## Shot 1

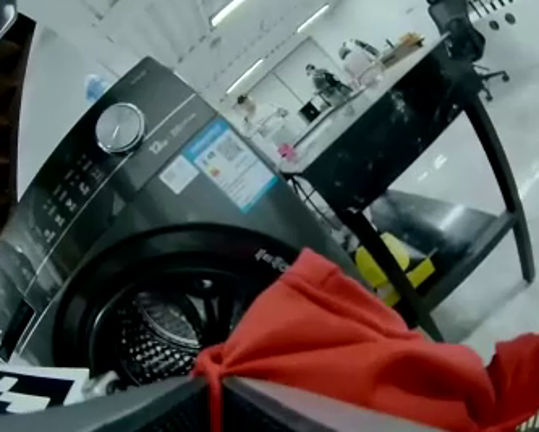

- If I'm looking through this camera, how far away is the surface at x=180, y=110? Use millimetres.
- approximately 288 millimeters
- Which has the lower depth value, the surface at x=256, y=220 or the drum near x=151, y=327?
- the surface at x=256, y=220
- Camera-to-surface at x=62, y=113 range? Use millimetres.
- approximately 1192 millimeters
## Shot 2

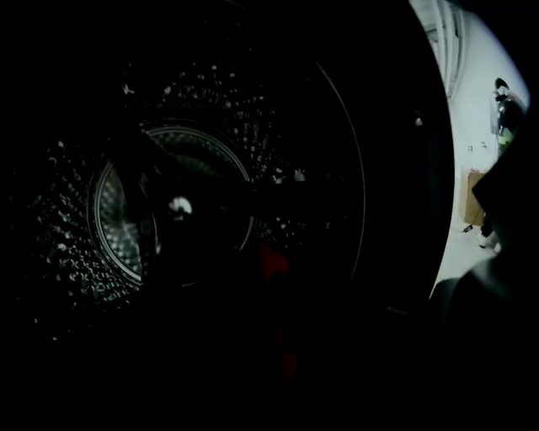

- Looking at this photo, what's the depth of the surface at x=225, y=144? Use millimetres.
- approximately 375 millimeters
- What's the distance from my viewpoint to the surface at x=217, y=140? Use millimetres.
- approximately 364 millimeters
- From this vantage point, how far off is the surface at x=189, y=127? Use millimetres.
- approximately 309 millimeters
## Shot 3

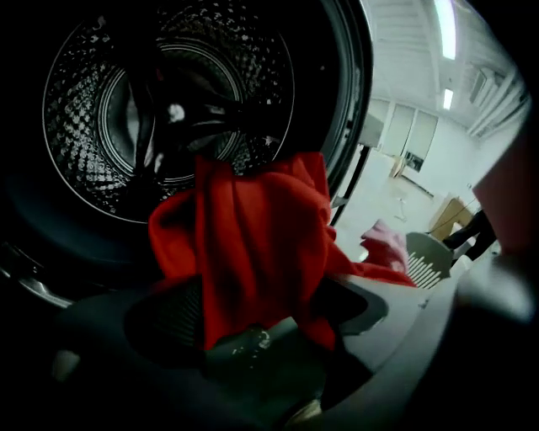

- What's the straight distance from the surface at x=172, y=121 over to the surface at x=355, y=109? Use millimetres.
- approximately 519 millimeters
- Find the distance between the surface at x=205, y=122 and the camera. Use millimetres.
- approximately 381 millimeters
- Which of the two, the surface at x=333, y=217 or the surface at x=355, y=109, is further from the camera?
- the surface at x=333, y=217
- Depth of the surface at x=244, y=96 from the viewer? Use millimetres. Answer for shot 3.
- approximately 368 millimeters
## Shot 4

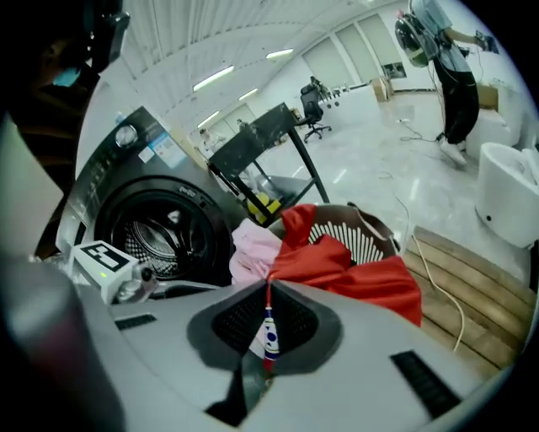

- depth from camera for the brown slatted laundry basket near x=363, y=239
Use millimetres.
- approximately 251 millimeters
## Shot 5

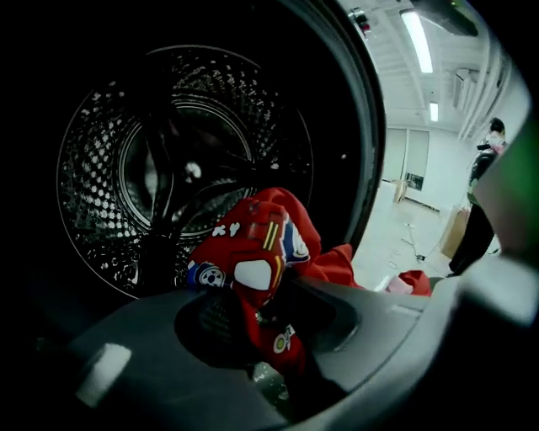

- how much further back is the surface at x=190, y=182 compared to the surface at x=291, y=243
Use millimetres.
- approximately 344 millimeters
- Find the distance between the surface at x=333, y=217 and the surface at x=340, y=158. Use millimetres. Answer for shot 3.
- approximately 845 millimeters
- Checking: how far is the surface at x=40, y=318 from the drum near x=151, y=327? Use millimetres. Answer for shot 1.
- approximately 509 millimeters
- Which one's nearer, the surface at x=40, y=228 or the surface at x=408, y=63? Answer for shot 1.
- the surface at x=40, y=228
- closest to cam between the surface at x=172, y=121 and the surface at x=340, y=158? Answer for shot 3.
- the surface at x=340, y=158
